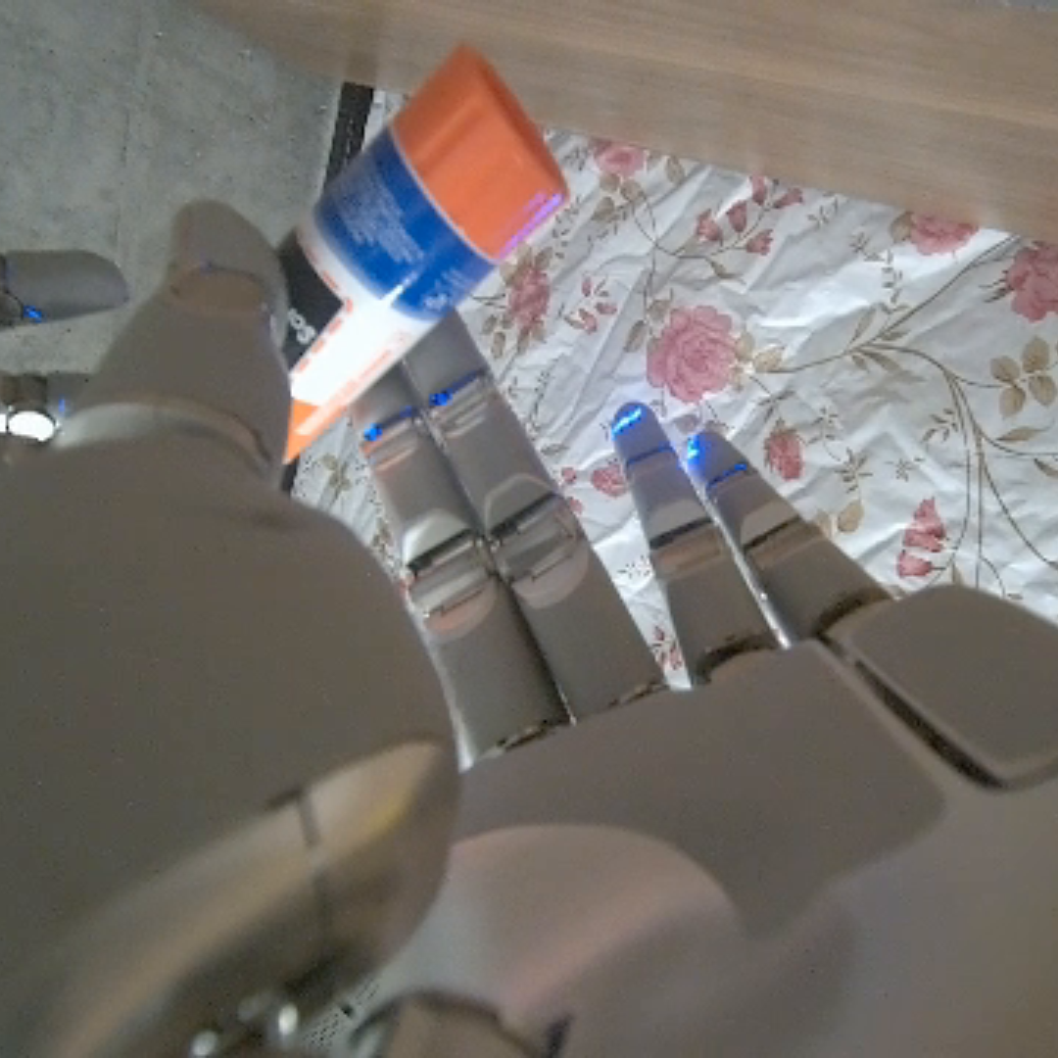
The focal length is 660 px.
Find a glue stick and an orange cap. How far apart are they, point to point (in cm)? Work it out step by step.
Glue stick: pixel (448, 189), depth ≈ 10.2 cm
Orange cap: pixel (468, 136), depth ≈ 9.9 cm
Offset across the image ≈ 0.7 cm
Depth offset = 10.2 - 9.9 = 0.3 cm
Total distance = √(offset across the image² + depth offset²) = √(0.7² + 0.3²) = 0.8 cm
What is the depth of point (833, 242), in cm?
51.7
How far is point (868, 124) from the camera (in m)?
0.381
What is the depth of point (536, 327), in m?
0.663
